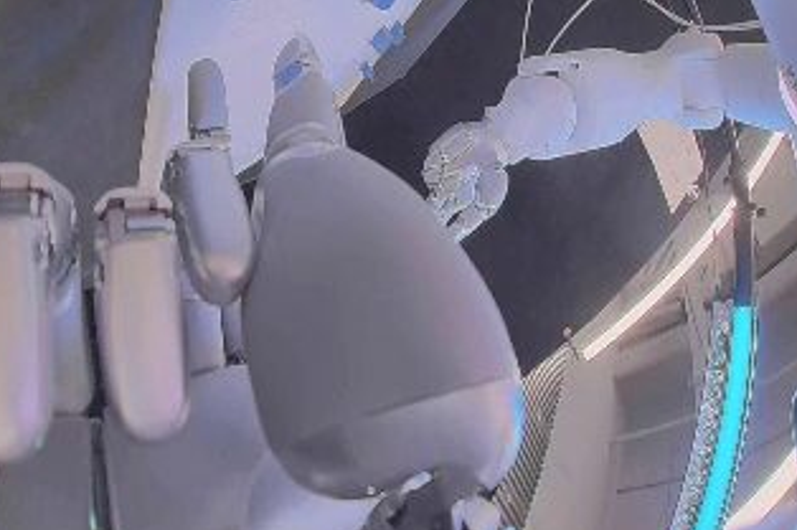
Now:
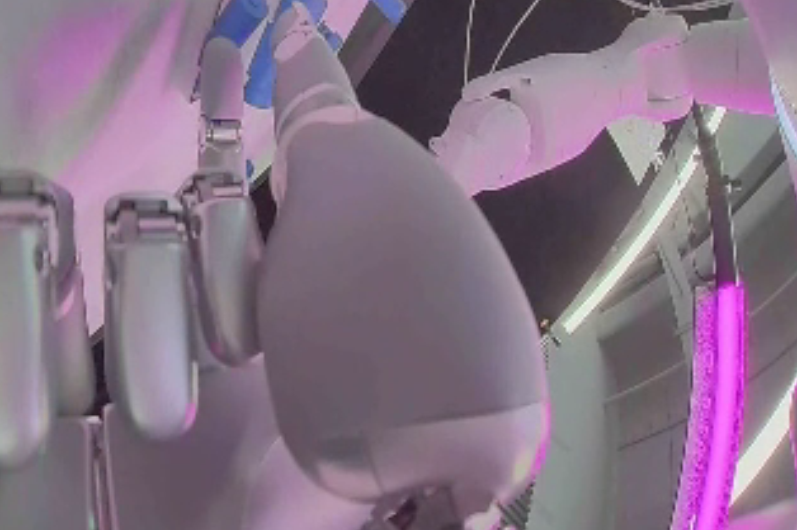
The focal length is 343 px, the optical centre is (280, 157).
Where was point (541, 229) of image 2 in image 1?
[575, 233]
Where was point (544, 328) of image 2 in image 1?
[565, 337]
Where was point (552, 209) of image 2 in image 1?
[587, 215]
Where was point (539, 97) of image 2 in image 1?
[585, 81]
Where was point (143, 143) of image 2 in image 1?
[297, 2]
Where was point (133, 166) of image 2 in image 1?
[285, 19]
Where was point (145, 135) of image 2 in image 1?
out of view
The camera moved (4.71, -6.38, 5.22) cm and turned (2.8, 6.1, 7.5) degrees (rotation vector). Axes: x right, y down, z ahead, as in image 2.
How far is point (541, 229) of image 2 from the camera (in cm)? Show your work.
Same point in image 1: (575, 233)
Lens distortion: too large to triangulate
Depth ~ 89.8 cm
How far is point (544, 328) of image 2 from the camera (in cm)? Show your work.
Same point in image 1: (565, 337)
Lens distortion: too large to triangulate
Depth ~ 92.9 cm
